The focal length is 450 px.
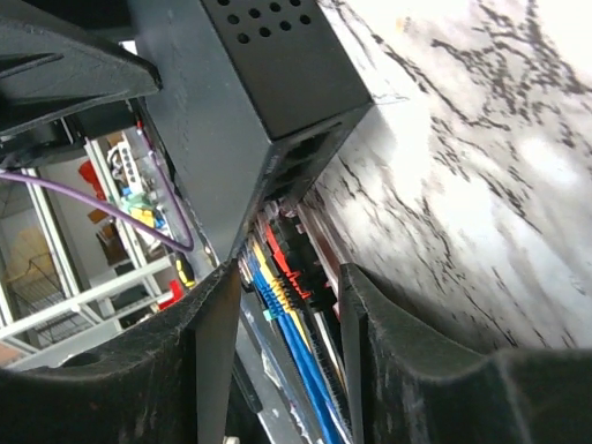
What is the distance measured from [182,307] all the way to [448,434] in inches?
2.86

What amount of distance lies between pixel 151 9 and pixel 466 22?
0.345 feet

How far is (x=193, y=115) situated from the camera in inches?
5.70

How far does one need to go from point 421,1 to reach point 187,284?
0.818 m

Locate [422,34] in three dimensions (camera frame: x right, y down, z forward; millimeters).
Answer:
(22, -32, 75)

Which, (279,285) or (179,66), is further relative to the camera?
(279,285)

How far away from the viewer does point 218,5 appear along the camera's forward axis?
0.094 metres

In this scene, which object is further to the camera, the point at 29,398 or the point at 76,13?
the point at 76,13

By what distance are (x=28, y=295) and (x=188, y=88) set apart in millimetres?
2438

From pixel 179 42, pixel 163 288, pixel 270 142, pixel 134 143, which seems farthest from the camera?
pixel 163 288

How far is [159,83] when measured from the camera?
177 millimetres

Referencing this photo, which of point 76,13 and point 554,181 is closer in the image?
point 554,181

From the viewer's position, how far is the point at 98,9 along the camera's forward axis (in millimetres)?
193

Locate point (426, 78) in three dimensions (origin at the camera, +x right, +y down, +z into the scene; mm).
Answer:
(23, -26, 79)

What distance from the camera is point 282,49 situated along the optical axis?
94 millimetres

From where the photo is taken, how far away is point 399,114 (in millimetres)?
91

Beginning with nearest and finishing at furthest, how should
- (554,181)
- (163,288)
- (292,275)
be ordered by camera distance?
(554,181) < (292,275) < (163,288)

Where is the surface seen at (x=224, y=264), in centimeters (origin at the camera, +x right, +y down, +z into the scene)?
(-2.3, 1.3, 14.4)

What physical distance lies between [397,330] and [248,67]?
0.060 metres

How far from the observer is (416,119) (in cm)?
8.7

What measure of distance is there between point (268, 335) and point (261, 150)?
0.289 metres

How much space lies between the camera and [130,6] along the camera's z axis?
0.165m

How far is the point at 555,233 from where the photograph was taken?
0.068 meters
